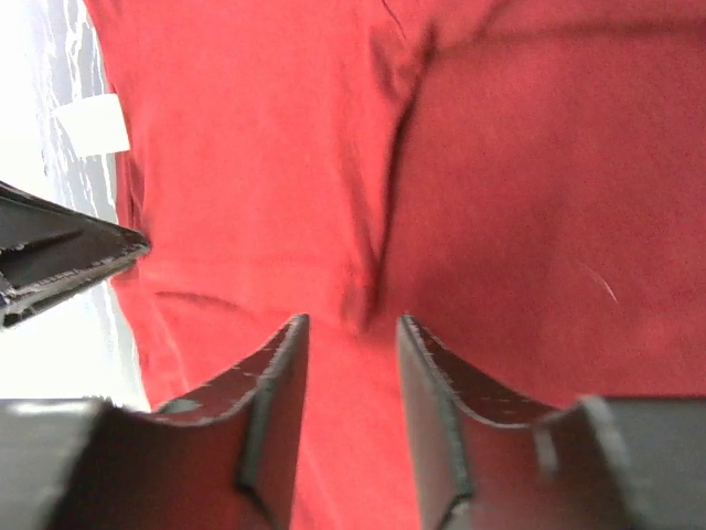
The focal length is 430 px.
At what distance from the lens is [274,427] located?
86mm

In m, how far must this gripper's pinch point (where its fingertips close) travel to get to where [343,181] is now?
0.051

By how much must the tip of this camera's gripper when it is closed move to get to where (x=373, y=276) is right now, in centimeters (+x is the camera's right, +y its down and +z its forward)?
(0.7, -1.7, 0.3)

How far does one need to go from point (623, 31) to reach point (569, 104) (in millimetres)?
17

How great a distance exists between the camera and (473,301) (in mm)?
130

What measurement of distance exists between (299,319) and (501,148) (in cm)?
8.0

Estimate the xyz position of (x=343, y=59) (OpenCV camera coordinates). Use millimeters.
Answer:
(-5, -72, 147)

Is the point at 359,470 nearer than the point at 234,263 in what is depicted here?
Yes

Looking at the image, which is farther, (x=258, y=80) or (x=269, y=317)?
(x=269, y=317)

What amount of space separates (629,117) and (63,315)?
0.509 meters

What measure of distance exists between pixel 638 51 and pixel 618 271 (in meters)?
0.049

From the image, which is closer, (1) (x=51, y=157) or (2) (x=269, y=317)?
(2) (x=269, y=317)

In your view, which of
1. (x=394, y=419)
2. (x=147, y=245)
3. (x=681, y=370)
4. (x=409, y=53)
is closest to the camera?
(x=681, y=370)

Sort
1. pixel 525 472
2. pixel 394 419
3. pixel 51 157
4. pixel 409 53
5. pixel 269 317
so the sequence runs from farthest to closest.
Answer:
1. pixel 51 157
2. pixel 269 317
3. pixel 394 419
4. pixel 409 53
5. pixel 525 472

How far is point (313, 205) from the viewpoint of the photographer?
168mm

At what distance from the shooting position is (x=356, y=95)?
0.479 feet

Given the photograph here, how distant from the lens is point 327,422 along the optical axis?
0.624 ft

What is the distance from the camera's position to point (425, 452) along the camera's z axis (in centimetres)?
9.3

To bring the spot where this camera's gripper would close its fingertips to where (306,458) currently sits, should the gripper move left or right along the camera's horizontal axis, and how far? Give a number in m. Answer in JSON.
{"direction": "left", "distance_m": 0.023}

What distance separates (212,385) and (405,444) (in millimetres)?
97

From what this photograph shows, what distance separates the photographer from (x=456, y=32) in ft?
0.396

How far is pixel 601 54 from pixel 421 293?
0.261 ft

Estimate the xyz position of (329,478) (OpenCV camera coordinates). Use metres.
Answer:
(-0.013, 0.096, 0.197)

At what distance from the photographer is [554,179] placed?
108 mm

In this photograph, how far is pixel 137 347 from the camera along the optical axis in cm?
31.0

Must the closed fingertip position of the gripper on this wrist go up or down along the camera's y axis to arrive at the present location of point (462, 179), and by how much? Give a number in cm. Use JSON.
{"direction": "up", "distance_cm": 4.5}

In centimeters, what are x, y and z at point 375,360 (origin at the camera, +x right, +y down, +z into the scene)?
(0.7, 3.4, 16.2)
